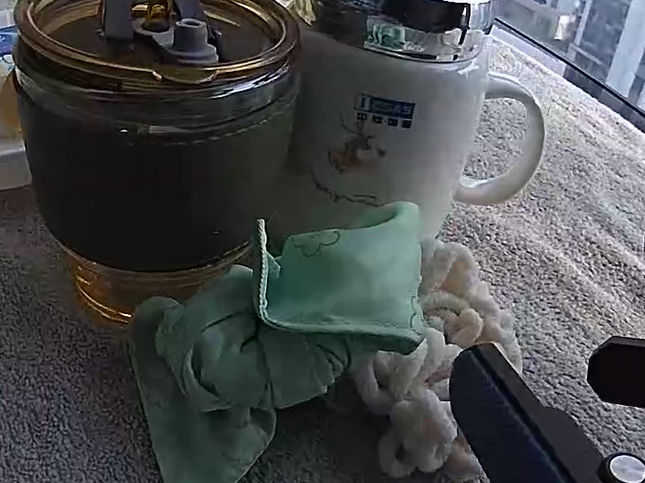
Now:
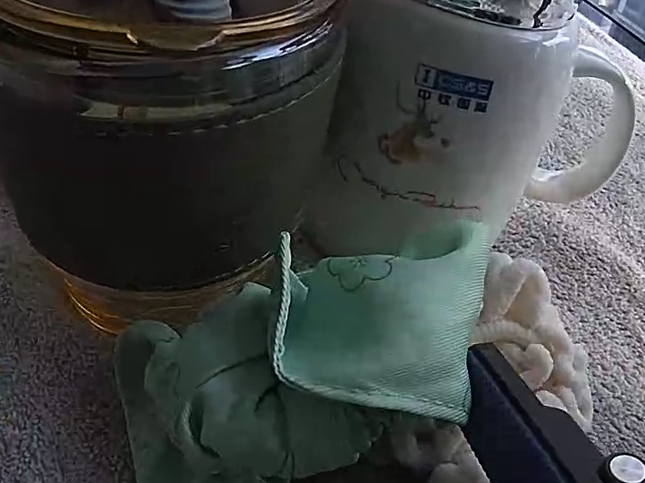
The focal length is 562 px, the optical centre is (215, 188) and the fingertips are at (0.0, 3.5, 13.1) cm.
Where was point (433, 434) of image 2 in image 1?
[390, 376]
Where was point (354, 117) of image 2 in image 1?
[308, 138]
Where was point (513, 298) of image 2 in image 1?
[446, 273]
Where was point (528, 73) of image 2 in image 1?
[445, 96]
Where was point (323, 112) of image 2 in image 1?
[285, 133]
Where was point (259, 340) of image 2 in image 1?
[244, 295]
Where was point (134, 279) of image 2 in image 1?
[145, 264]
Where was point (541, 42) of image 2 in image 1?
[456, 71]
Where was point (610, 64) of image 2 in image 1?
[523, 88]
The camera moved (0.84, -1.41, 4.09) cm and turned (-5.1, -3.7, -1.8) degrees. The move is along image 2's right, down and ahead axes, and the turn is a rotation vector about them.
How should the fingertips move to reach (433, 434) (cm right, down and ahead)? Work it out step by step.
In image 1: (390, 376)
Lens distortion: too large to triangulate
Depth by eye: about 11.6 cm
Right of the camera: about 5.1 cm
Down from the camera: about 5.8 cm
Offset = (right, down, depth) - fingertips = (5.1, 5.8, 11.6) - (0.0, 3.5, 13.1) = (5.1, 2.3, -1.5) cm
Would the fingertips close on that exact spot? no
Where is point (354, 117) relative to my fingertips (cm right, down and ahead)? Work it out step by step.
In image 1: (308, 138)
Lens distortion: small
Corrected for the turn = (308, 138) rotated by (5.1, 3.7, 1.8) degrees = (349, 90)
Disparity in y = 90 - 117 = -27 px
Pixels from centre = 90 - 188 = -98 px
Depth = (focal length * move down - pixels from centre * move ahead) / disparity = (562 * (-1.41) - (-98) * 4.09) / (-27) = (-792.42 - (-400.82)) / (-27) = -391.6 / (-27) = 14.5 cm
Right of the camera = (x - centre x) * depth / focal length = (354 - 215) * 14.5 / 562 = 3.6 cm
Down from the camera = (y - centre y) * depth / focal length = (117 - 188) * 14.5 / 562 = -1.8 cm
Offset = (right, down, depth) - fingertips = (3.6, -1.8, 14.5) - (0.0, 3.5, 13.1) = (3.6, -5.3, 1.4) cm
Would the fingertips close on that exact spot? no
